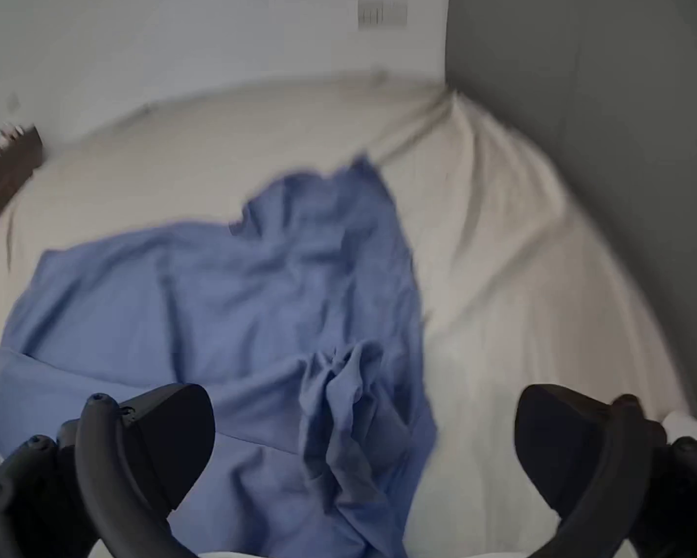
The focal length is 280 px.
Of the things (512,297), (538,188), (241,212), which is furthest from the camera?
(538,188)

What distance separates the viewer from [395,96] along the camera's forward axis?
2.212ft

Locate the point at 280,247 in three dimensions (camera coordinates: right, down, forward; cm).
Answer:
(-7.2, -3.3, 28.8)

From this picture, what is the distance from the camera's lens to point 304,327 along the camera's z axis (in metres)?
0.232

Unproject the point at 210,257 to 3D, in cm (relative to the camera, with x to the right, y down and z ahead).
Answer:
(-15.6, -2.2, 28.8)

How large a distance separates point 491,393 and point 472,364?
0.094 ft

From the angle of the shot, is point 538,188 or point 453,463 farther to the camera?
point 538,188

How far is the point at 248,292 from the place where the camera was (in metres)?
0.258

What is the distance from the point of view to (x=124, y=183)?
16.63 inches

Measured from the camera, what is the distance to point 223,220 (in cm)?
33.1

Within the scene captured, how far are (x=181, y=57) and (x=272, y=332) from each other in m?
1.223

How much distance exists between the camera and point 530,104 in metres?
0.359

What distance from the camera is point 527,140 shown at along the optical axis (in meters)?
0.400

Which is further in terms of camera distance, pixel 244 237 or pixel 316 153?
pixel 316 153

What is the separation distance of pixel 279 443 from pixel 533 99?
23.42 inches

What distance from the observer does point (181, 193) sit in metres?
0.380

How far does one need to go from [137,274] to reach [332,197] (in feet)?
0.864

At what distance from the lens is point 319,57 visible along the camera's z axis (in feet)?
2.737

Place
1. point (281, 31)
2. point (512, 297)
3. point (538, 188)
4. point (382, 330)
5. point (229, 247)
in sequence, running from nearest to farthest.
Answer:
1. point (382, 330)
2. point (512, 297)
3. point (229, 247)
4. point (538, 188)
5. point (281, 31)

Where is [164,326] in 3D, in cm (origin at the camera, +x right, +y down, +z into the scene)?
(-18.1, 4.9, 23.4)

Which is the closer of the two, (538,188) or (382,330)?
(382,330)

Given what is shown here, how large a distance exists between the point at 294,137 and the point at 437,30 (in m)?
0.844

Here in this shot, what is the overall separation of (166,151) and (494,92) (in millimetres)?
748
